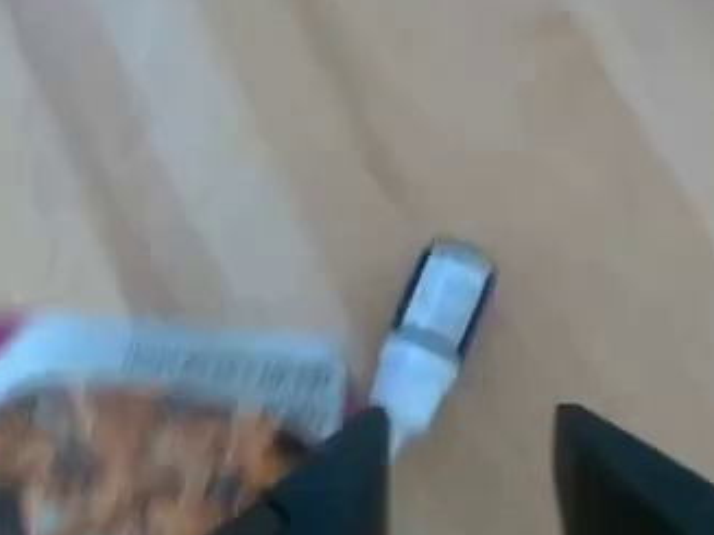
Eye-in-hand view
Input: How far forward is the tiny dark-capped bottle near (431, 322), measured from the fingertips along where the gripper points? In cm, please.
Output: 4.9 centimeters.
